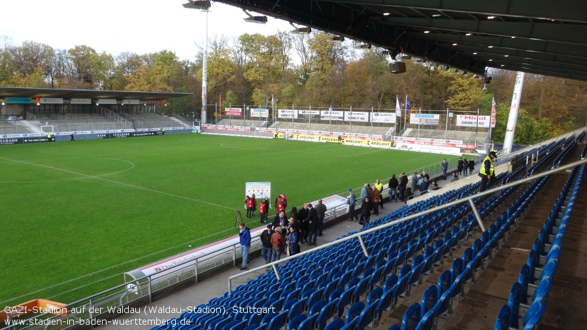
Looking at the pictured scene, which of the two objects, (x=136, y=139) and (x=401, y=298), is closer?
(x=401, y=298)

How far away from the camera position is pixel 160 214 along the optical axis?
56.7ft

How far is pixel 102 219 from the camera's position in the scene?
651 inches

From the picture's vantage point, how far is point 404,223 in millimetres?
11000

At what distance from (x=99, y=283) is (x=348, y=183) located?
1599 centimetres

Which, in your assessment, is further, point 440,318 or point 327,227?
point 327,227

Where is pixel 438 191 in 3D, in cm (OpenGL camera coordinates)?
(667, -120, -1848)

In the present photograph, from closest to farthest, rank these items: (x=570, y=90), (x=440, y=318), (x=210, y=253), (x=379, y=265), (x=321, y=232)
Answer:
(x=440, y=318) < (x=379, y=265) < (x=210, y=253) < (x=321, y=232) < (x=570, y=90)

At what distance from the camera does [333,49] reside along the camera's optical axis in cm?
7488

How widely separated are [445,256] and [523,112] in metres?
47.9

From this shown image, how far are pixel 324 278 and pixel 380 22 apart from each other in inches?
352

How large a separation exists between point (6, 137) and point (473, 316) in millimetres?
51753

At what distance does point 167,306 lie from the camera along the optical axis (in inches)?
360

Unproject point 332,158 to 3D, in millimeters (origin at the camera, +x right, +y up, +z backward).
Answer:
(3449, 580, -35594)

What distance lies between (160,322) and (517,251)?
285 inches

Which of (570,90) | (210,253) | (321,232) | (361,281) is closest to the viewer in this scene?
(361,281)

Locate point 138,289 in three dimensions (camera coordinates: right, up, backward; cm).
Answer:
(-355, -284, -919)

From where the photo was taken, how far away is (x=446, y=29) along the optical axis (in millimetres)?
11273

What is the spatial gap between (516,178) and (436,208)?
543 inches

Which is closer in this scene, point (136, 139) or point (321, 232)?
point (321, 232)

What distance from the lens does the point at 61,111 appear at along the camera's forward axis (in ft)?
184

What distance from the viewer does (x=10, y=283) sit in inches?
422

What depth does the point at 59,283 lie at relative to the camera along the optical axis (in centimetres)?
1077
